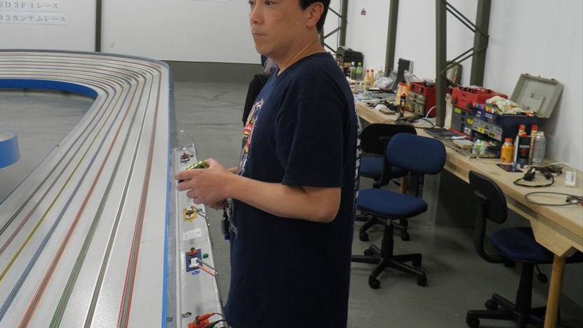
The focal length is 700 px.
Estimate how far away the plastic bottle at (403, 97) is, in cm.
605.0
